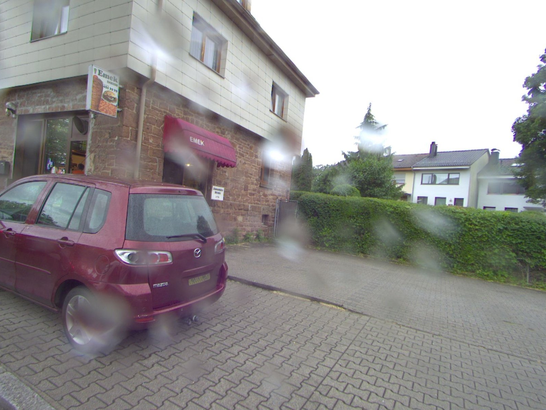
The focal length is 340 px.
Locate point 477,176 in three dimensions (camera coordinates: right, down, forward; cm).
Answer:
(2300, -310, 3906)

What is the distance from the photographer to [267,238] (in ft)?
44.8

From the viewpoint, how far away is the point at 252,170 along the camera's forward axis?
40.8 ft

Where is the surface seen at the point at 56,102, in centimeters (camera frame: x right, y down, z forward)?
(-559, -255, 856)

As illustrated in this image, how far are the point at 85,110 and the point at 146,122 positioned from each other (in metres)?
1.46

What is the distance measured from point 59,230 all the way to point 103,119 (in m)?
5.38

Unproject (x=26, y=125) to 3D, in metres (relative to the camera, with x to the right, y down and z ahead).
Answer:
(-7.11, -2.21, 9.49)

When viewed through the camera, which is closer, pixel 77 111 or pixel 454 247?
pixel 77 111

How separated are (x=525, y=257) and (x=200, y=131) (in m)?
10.2

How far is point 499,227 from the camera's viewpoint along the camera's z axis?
35.2ft

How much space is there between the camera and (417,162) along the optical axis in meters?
42.7

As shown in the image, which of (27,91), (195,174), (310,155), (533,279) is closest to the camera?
(27,91)

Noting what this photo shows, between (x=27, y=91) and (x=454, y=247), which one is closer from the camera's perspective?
(x=27, y=91)

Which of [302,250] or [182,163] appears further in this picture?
[302,250]

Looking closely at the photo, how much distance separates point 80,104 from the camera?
8.07 meters

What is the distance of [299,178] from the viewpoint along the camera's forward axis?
4026cm

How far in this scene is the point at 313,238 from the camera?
518 inches

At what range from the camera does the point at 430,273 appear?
10.2 metres

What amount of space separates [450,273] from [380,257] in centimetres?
221

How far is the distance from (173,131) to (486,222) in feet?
32.2

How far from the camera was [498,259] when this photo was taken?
34.7ft

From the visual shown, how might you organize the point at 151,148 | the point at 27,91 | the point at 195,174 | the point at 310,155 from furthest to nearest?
the point at 310,155 > the point at 195,174 > the point at 27,91 > the point at 151,148

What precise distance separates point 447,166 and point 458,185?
92.2 inches
